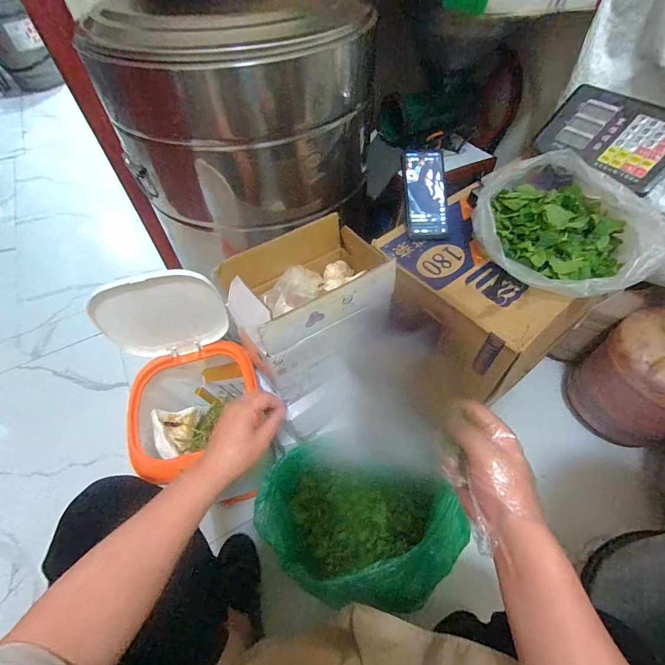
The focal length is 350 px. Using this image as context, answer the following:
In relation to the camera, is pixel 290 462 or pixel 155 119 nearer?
pixel 155 119

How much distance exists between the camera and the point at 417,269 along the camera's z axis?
586 millimetres

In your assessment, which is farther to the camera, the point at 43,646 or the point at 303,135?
the point at 303,135

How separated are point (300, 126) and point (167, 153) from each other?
228mm

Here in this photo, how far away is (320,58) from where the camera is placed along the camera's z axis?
1.764 feet

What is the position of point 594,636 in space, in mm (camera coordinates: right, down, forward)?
(217, 252, 289)

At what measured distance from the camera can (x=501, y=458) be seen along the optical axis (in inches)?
13.11

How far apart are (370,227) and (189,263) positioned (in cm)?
48.4

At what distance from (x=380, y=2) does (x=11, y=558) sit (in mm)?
1517

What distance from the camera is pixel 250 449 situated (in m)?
0.453

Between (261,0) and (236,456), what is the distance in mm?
649

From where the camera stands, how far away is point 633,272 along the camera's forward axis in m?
0.473

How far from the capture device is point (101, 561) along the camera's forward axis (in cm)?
36.1

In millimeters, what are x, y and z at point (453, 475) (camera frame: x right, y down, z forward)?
(129, 152, 372)

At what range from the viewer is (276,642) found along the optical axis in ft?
1.638

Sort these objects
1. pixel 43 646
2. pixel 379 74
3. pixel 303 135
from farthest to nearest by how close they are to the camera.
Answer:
1. pixel 379 74
2. pixel 303 135
3. pixel 43 646

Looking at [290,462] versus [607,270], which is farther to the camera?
[290,462]

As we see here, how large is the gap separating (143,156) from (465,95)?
75.3cm

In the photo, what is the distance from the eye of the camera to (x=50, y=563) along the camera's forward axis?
16.67 inches

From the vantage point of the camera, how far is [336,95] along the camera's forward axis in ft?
1.916

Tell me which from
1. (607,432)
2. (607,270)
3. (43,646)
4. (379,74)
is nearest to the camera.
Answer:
(43,646)

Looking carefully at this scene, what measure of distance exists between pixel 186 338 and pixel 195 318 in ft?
0.169

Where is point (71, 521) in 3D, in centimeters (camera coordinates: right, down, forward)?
(-34.0, 24.5, 45.2)
